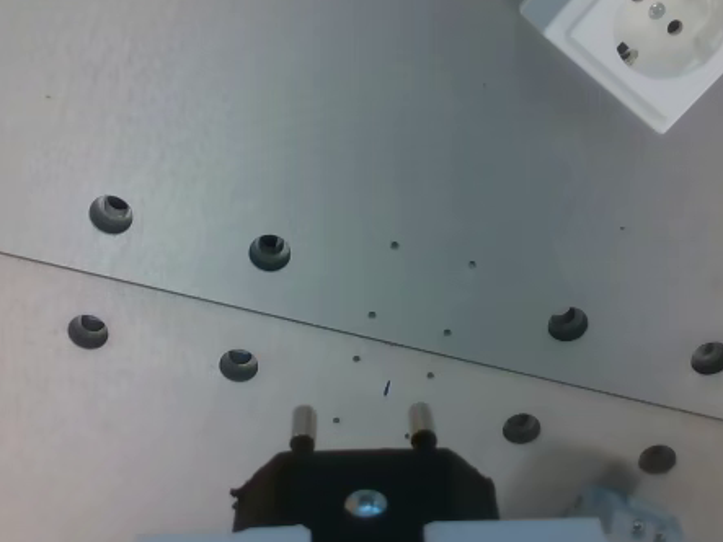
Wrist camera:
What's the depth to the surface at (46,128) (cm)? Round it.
It's 41 centimetres away.
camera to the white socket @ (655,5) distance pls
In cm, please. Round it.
Depth: 36 centimetres.
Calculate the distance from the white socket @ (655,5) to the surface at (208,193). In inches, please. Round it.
Approximately 8 inches.
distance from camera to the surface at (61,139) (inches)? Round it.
Estimated at 16 inches.
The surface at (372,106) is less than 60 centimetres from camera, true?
Yes.
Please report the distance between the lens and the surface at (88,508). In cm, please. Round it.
50 centimetres or so.
